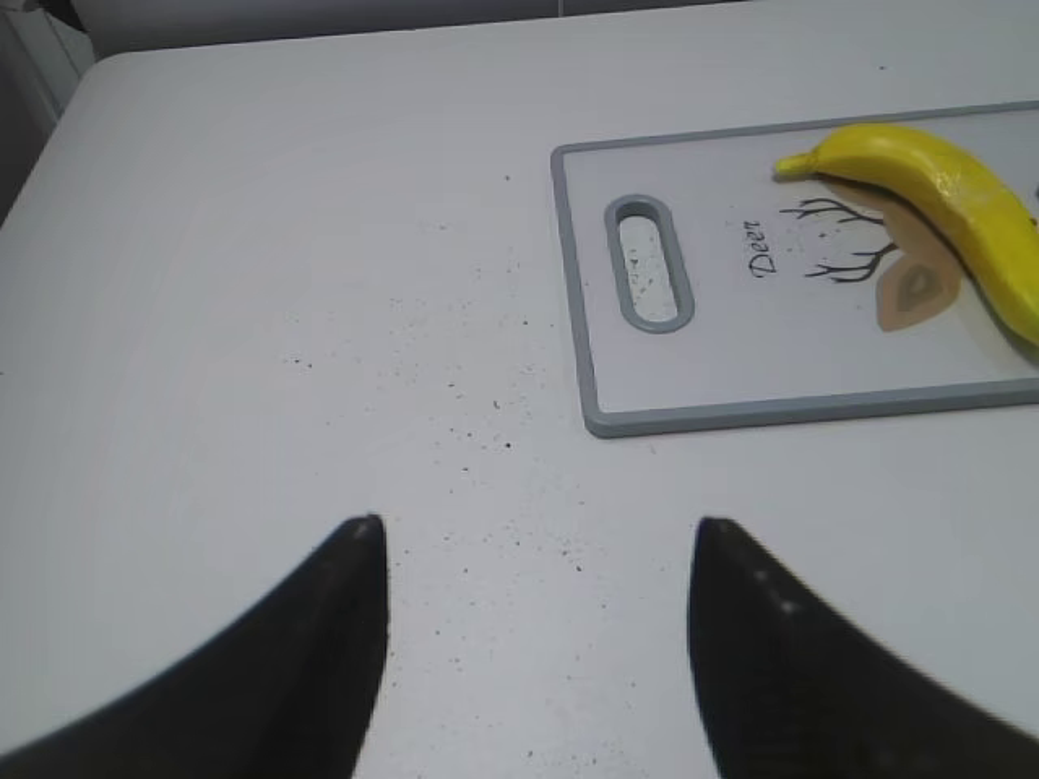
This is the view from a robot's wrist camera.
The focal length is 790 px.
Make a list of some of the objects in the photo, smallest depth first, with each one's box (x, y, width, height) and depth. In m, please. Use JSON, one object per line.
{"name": "yellow banana", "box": [774, 123, 265, 221], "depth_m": 0.416}
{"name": "white cutting board", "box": [552, 104, 487, 333], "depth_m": 0.421}

